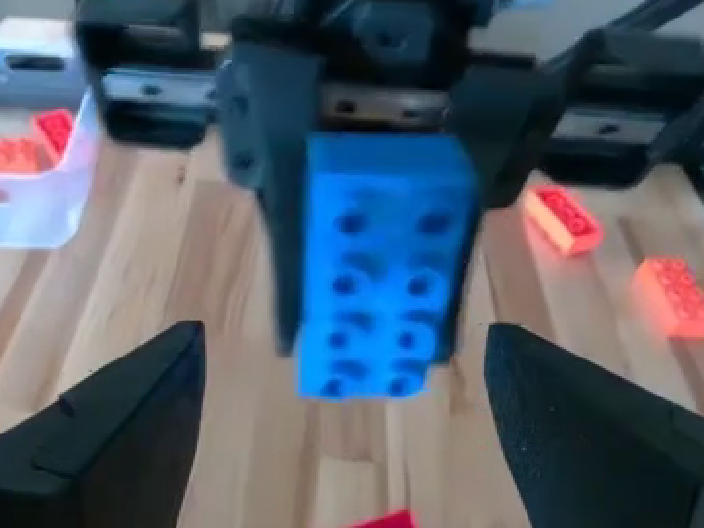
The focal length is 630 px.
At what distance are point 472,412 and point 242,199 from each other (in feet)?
0.870

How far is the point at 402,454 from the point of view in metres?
0.412

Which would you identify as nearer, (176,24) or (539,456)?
(539,456)

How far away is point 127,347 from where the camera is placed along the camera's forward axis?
0.437 meters

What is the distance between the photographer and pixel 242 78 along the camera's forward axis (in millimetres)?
159

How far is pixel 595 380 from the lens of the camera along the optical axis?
8.6 centimetres

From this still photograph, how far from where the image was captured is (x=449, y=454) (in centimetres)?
41.7

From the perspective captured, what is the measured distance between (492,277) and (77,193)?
0.348 m

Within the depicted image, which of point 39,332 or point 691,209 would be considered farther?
point 691,209

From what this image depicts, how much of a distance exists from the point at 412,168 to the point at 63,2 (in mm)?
2896

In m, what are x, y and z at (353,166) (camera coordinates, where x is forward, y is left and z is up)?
(0.121, 0.000, 0.019)

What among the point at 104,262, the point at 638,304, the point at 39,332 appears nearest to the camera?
the point at 39,332

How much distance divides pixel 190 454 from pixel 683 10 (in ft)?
2.036

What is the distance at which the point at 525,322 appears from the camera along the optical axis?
0.501 meters

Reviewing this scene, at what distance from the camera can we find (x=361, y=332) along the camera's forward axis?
0.139 m

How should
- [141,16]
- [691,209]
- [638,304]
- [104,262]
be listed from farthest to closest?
1. [691,209]
2. [638,304]
3. [104,262]
4. [141,16]

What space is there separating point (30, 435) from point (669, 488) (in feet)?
0.215

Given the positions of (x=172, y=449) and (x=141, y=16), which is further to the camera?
(x=141, y=16)

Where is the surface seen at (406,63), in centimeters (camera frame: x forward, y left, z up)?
(17.8, -1.5, 5.7)

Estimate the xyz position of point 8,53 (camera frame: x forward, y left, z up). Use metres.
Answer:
(0.545, 0.314, 0.193)

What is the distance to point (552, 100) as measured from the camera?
180 mm

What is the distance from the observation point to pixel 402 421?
42.8 centimetres

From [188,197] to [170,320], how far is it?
135mm
